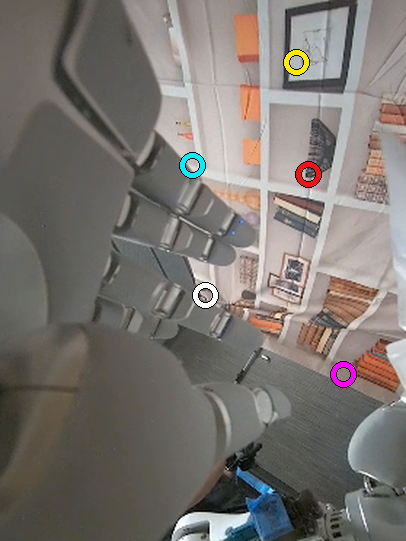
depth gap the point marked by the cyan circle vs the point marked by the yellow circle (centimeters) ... 27.2
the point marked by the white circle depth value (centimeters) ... 127.6
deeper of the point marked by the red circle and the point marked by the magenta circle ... point marked by the magenta circle
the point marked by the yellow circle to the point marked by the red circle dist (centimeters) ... 19.4
